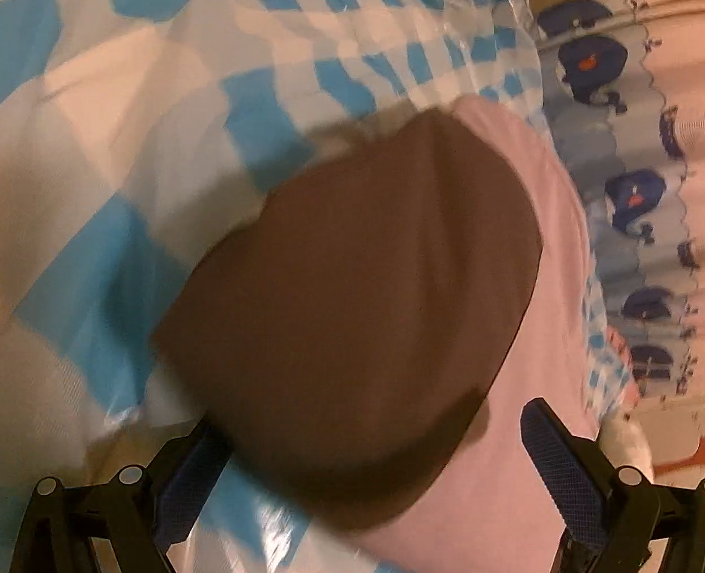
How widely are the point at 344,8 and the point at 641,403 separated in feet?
6.103

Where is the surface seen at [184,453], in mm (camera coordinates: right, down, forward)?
(-45, 43, 76)

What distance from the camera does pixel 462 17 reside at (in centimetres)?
38.1

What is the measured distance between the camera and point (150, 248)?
0.100 meters

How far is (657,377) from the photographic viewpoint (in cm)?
105.6

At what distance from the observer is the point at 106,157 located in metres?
0.087

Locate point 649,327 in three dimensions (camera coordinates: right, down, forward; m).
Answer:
(1.150, 0.148, 0.984)

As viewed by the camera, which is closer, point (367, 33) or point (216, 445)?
point (216, 445)

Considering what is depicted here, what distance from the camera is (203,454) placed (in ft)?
0.271

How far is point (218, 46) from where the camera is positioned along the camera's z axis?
0.129m

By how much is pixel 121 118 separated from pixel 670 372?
176.3cm

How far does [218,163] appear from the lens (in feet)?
0.412

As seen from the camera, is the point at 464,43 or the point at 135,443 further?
the point at 464,43

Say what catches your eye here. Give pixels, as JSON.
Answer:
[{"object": "garment", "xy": [512, 463]}]

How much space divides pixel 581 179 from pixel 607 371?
0.671 meters

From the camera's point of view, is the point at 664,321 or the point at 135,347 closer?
the point at 135,347

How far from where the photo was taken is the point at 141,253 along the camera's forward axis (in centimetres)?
9.7

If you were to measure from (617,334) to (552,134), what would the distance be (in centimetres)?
86.0
